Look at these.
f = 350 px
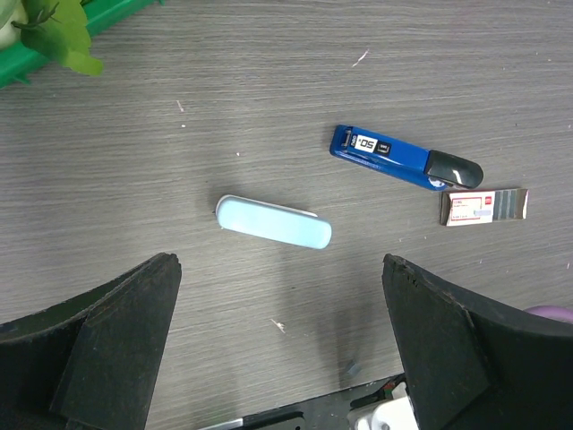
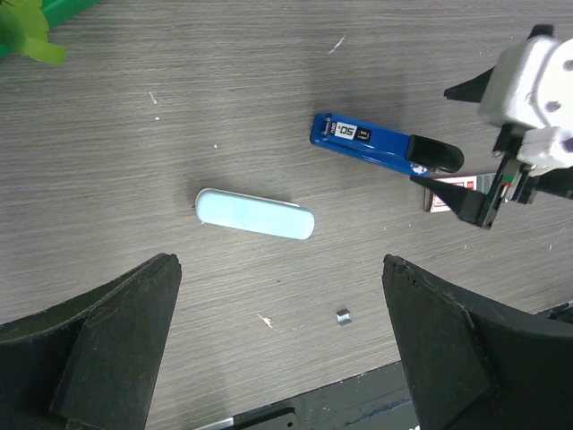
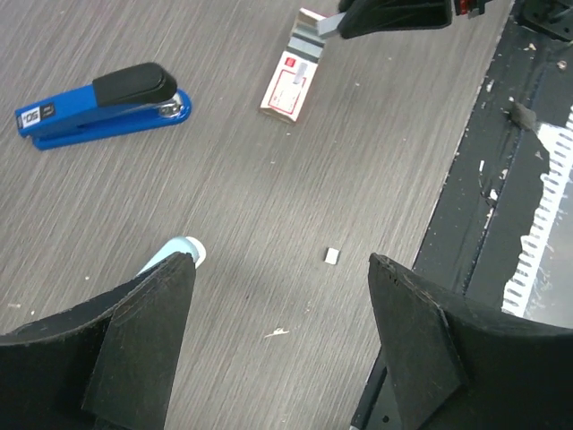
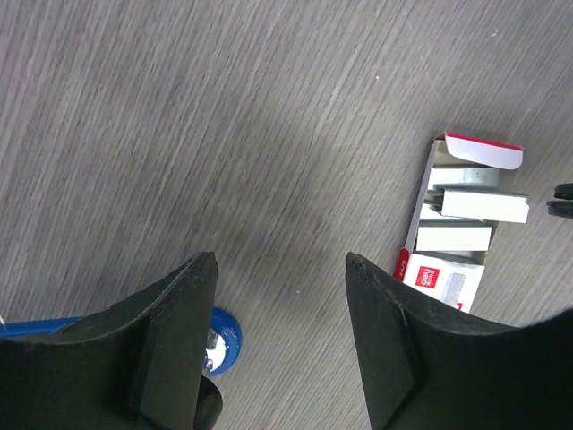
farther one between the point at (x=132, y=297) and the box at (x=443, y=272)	the box at (x=443, y=272)
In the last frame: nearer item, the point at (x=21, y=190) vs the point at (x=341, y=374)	the point at (x=21, y=190)
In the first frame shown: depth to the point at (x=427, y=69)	0.381 m
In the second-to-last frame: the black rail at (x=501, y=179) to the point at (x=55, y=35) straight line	0.493 m
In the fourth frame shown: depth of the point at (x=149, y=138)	0.153 m
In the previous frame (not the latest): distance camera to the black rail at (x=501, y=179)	0.380 m
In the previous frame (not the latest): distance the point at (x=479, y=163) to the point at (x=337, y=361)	0.258 m
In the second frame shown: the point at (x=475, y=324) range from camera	0.078 m
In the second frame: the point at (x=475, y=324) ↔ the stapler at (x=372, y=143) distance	0.274 m
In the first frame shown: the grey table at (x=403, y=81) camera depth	0.375 m
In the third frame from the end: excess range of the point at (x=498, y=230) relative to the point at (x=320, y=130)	0.118 m
